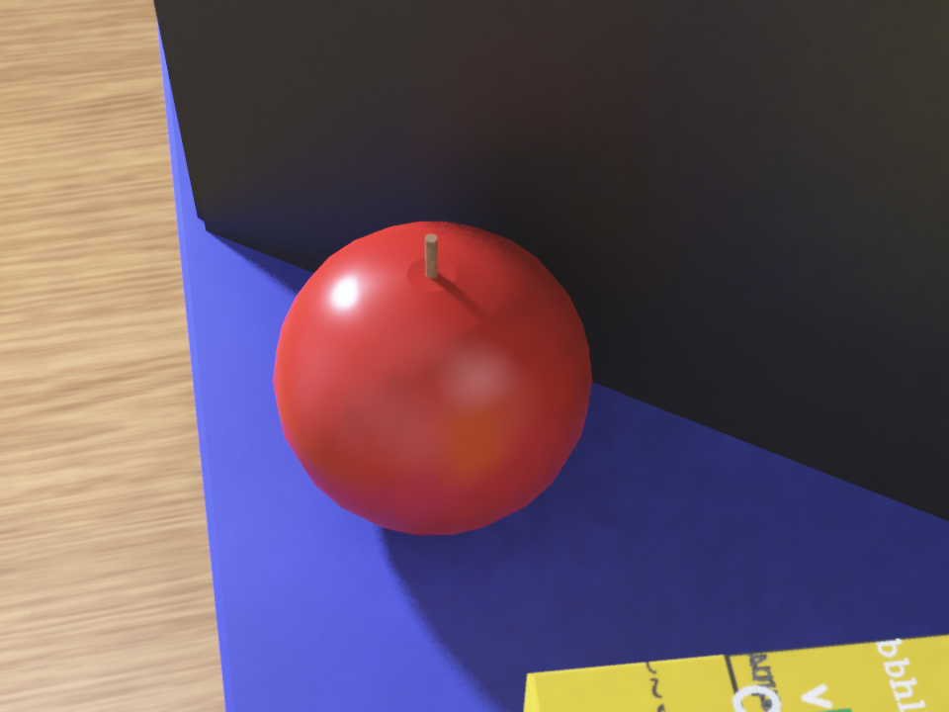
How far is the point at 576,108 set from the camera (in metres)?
0.269

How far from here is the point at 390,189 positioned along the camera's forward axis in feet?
1.032

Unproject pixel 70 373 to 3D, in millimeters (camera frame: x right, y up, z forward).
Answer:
(-411, -18, 1282)

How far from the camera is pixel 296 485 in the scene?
30.6 centimetres

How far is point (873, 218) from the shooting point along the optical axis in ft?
0.828

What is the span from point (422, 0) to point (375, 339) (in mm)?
75

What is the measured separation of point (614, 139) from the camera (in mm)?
270

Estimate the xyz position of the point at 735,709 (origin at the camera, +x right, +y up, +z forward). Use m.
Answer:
(0.037, -0.051, 0.180)

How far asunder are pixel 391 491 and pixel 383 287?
0.042 metres

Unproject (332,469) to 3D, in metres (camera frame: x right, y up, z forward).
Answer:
(-0.030, -0.024, 0.263)

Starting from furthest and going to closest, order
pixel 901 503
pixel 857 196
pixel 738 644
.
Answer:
pixel 901 503, pixel 738 644, pixel 857 196

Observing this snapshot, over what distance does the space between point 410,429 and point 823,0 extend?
11.2 cm

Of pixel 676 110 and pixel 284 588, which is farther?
pixel 284 588

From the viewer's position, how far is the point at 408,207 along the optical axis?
0.316 meters

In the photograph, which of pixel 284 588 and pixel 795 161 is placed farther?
pixel 284 588

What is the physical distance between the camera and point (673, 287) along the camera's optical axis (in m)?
0.292

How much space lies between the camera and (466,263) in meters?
0.264

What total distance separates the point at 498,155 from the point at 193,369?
0.103 metres

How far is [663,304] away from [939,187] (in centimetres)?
7.4

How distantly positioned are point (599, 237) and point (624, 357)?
0.038 m

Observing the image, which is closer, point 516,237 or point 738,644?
point 738,644

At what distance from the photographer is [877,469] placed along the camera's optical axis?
0.987ft

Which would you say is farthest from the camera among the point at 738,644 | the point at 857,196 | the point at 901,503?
the point at 901,503
